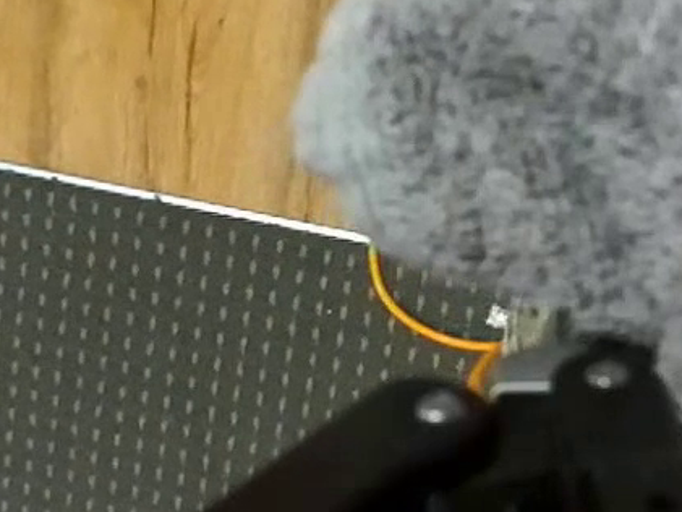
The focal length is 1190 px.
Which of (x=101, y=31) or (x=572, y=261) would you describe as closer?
(x=572, y=261)

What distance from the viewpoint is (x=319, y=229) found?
1.23m

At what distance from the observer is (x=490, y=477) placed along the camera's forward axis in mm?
120

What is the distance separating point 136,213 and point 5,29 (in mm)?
239

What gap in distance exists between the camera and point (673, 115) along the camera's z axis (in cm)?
12.0

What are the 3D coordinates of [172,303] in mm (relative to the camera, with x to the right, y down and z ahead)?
(-177, 50, 1297)

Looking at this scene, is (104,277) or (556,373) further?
(104,277)

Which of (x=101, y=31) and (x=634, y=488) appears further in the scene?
(x=101, y=31)

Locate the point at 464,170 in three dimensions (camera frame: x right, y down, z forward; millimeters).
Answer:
(14, -10, 132)

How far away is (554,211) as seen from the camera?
0.428 ft

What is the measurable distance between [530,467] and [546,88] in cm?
4.0

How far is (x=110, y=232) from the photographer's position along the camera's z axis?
1.30 m

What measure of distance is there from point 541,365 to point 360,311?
1108mm

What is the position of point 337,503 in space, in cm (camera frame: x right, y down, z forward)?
(0.0, 2.2, 10.6)

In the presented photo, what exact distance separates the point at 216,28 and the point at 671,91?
114.4cm

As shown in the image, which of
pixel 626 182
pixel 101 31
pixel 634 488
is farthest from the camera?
pixel 101 31

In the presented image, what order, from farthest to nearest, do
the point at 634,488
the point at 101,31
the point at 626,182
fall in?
the point at 101,31
the point at 626,182
the point at 634,488

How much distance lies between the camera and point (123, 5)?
1.25m

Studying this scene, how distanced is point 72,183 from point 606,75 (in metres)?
1.22

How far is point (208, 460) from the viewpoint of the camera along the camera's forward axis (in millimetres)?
1322

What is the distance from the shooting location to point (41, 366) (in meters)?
1.36

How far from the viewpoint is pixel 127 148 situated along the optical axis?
1.29m
